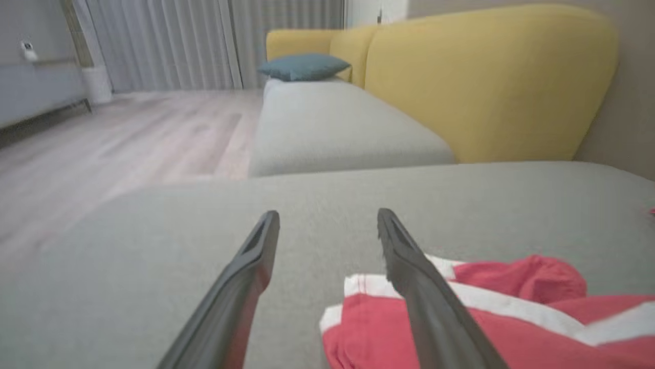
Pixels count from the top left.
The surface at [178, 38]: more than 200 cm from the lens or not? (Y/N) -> Y
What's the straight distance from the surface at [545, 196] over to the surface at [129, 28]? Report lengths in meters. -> About 4.230 m apart.
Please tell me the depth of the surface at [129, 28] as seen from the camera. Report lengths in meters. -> That's 2.886 m.
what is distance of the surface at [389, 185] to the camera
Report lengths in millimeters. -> 401 mm from the camera.
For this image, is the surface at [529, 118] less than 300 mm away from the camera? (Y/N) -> N
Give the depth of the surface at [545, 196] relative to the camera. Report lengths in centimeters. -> That's 37.2 cm.
